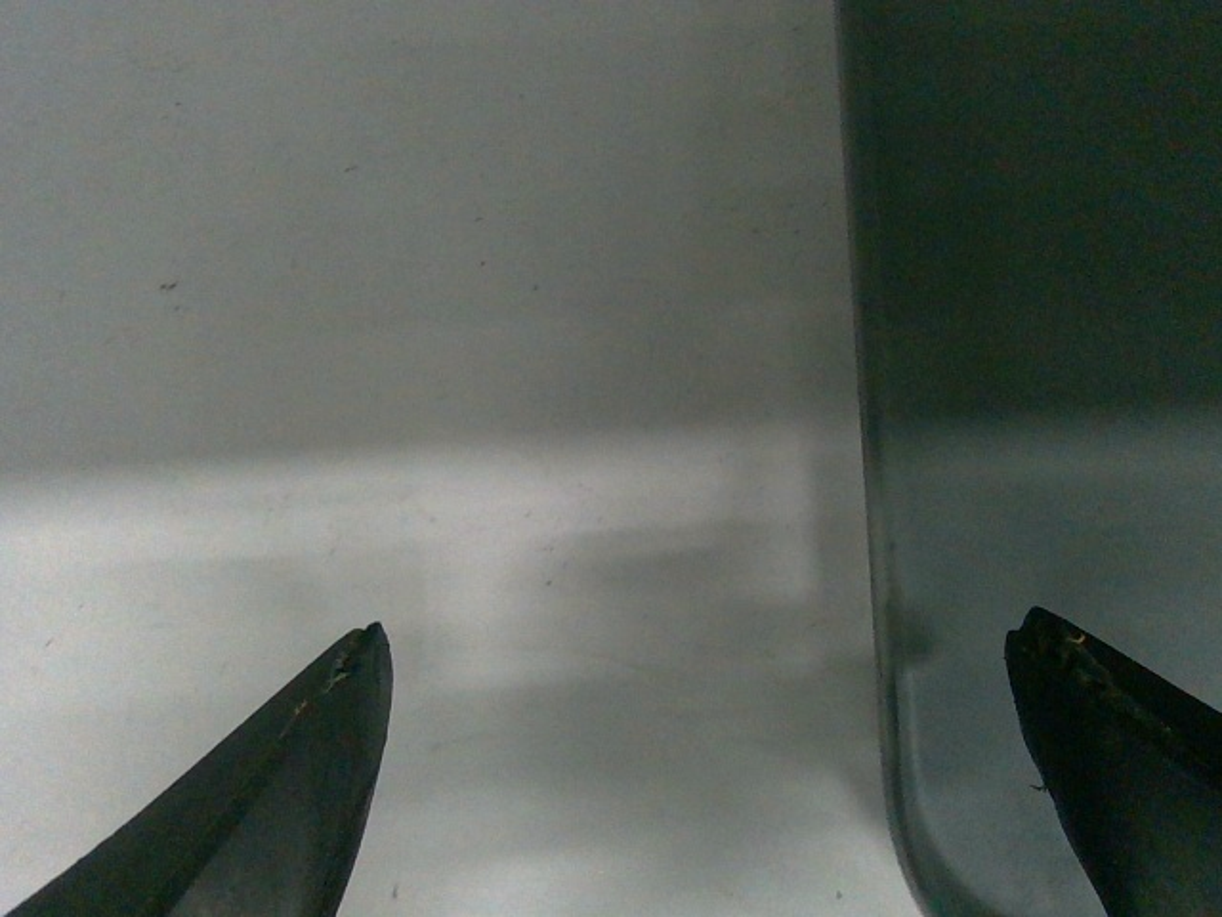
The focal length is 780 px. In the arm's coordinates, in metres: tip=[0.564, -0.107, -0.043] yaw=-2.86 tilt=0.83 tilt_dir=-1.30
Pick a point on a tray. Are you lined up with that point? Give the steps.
Tray: pixel (1041, 384)
Going straight down, the gripper lands at: (687, 655)
Error right in the picture ≈ 0.056 m
Error up in the picture ≈ 0.039 m
Picture right, in the arm's axes = (cos(yaw), sin(yaw)) = (cos(-2.86), sin(-2.86)) = (-0.961, -0.278)
Picture up, in the arm's axes = (-sin(yaw), cos(yaw)) = (0.278, -0.961)
Move = error right × picture right + error up × picture up = 0.056 × (-0.961, -0.278) + 0.039 × (0.278, -0.961) = (-0.043, -0.053) m
Goal = tip + move = (0.564, -0.107) + (-0.043, -0.053) = (0.521, -0.160) m
Distance to move = √((-0.043)² + (-0.053)²) = 0.068 m
Lined up (within 0.02 m)? 0.068 ≥ 0.02, so no
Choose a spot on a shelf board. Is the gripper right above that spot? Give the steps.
Shelf board: pixel (422, 574)
Going straight down, the gripper lands at: (687, 655)
Error right in the picture ≈ -0.040 m
Error up in the picture ≈ 0.014 m
Picture right, in the arm's axes = (cos(yaw), sin(yaw)) = (cos(-2.86), sin(-2.86)) = (-0.961, -0.278)
Picture up, in the arm's axes = (-sin(yaw), cos(yaw)) = (0.278, -0.961)
Move = error right × picture right + error up × picture up = -0.040 × (-0.961, -0.278) + 0.014 × (0.278, -0.961) = (0.042, -0.002) m
Goal = tip + move = (0.564, -0.107) + (0.042, -0.002) = (0.606, -0.109) m
Distance to move = √(0.042² + (-0.002)²) = 0.042 m
Lined up (within 0.02 m)? 0.042 ≥ 0.02, so no
